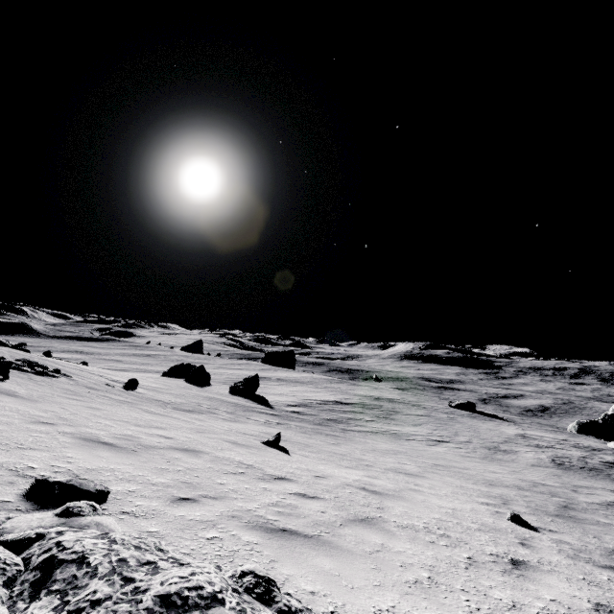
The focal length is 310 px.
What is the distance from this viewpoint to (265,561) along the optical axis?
9.54ft

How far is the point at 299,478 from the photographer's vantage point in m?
6.89

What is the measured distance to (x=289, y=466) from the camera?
792cm

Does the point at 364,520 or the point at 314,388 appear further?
the point at 314,388

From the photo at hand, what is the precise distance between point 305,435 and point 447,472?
6372 mm

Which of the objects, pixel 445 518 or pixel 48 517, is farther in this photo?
pixel 445 518

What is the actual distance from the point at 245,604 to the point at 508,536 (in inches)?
249

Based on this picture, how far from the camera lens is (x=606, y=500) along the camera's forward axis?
11633 mm

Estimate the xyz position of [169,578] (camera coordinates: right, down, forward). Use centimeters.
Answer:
(-80, 157, 178)

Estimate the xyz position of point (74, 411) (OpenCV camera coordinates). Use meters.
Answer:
(-5.97, 2.67, 7.88)

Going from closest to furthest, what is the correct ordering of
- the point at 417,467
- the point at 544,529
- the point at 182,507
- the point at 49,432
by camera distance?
the point at 182,507
the point at 49,432
the point at 544,529
the point at 417,467

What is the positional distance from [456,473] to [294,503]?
33.6 ft

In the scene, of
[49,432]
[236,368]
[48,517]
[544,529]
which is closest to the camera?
[48,517]

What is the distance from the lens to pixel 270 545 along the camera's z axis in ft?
10.8

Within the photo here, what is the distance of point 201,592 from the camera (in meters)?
1.74

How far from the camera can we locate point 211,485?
195 inches

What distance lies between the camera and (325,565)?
312 cm

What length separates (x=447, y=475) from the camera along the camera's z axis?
1173 cm

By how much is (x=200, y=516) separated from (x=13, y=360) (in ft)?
50.6

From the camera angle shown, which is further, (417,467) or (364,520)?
(417,467)

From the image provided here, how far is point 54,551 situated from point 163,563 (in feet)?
2.22

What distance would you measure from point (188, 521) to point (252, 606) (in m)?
1.96

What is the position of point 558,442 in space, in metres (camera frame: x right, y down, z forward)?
(20.79, 11.21, 25.34)
